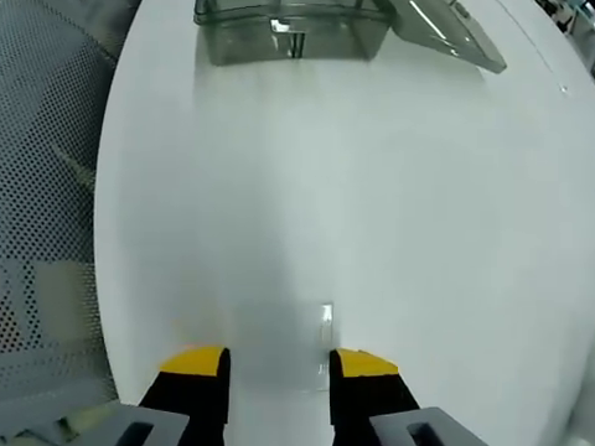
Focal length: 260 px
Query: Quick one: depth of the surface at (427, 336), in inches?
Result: 4.9 in.
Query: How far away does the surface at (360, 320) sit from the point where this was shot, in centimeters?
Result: 12.3 cm.
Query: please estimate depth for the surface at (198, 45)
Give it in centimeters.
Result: 14.8 cm.
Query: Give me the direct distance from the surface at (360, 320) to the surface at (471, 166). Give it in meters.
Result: 0.124 m.
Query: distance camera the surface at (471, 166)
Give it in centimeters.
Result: 14.5 cm.
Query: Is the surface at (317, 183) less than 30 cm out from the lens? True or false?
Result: True.
